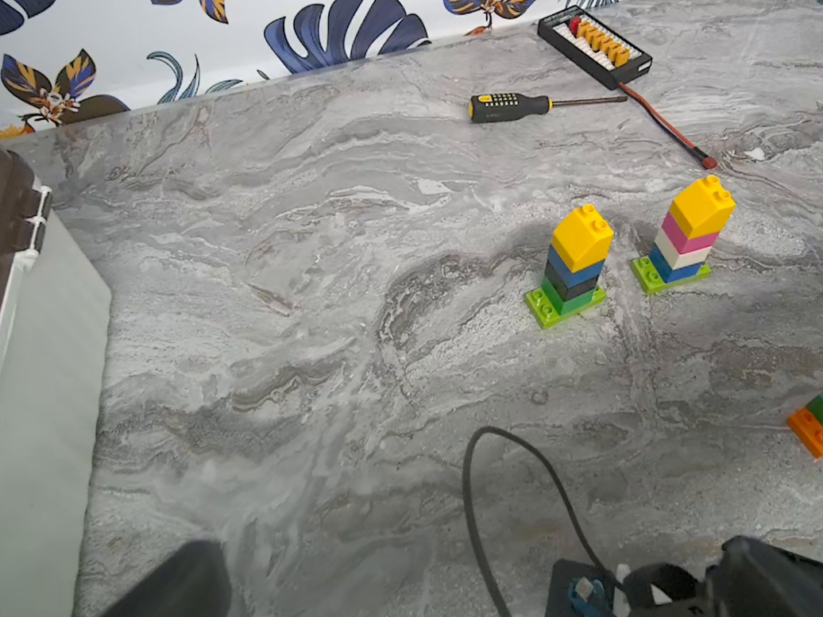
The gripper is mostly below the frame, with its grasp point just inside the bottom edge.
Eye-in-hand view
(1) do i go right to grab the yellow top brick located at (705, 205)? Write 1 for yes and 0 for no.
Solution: 1
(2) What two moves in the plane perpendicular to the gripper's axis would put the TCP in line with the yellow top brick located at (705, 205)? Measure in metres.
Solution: It's 0.181 metres to the right and 0.056 metres down.
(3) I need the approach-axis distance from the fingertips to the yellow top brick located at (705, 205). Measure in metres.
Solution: Estimated 0.330 metres.
